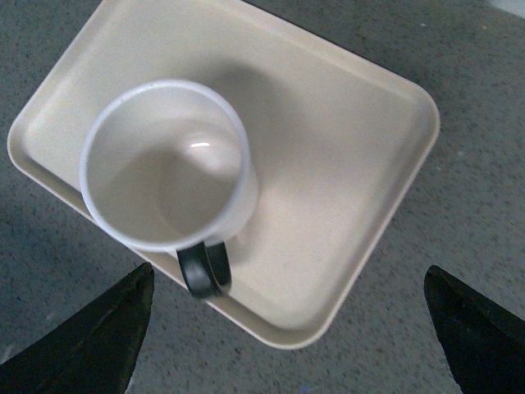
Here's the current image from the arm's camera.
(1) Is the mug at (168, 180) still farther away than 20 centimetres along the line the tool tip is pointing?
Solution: No
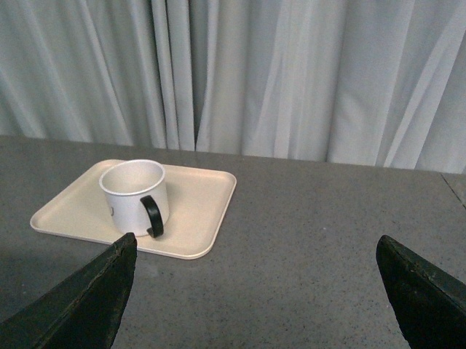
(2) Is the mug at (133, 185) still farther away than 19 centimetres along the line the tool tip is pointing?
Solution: Yes
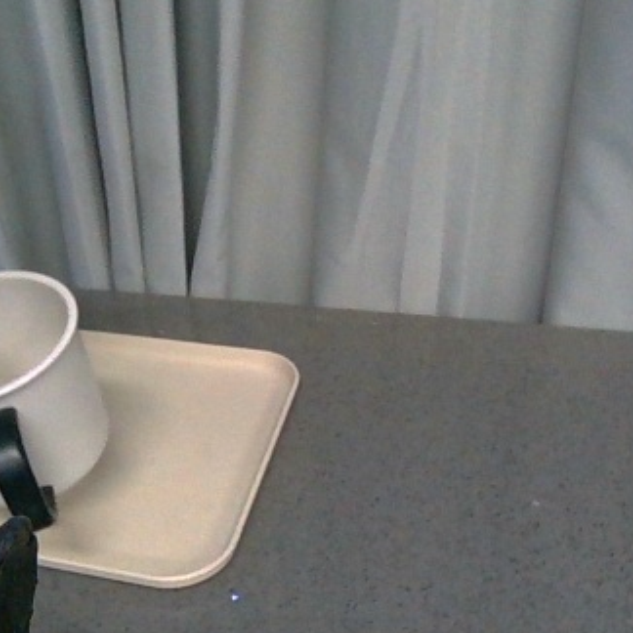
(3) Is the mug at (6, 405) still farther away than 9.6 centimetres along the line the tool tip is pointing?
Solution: Yes
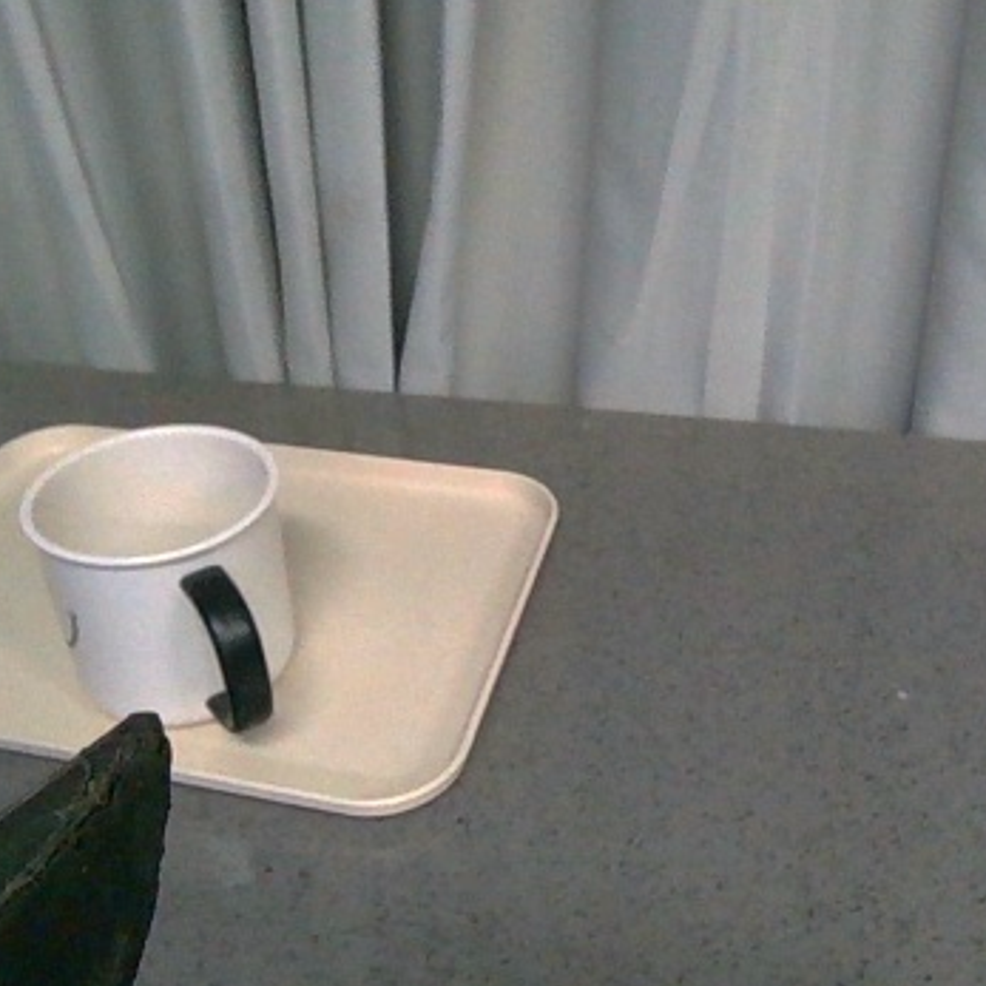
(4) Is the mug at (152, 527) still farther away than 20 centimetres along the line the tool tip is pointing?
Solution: Yes
